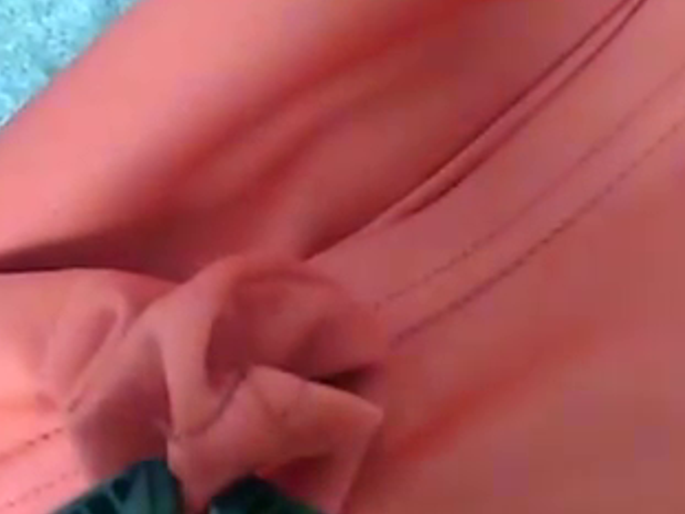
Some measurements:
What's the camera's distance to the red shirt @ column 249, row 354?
Maybe 0.138 metres.

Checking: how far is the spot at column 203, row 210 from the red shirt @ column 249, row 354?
My estimate is 0.025 metres.

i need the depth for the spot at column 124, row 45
The spot at column 124, row 45 sits about 0.146 metres away.

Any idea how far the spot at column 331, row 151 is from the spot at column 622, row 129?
Approximately 0.041 metres.

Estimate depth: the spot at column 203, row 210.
Looks like 0.150 metres.

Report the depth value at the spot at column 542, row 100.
It's 0.150 metres away.

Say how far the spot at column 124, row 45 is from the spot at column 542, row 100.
Looks like 0.061 metres.

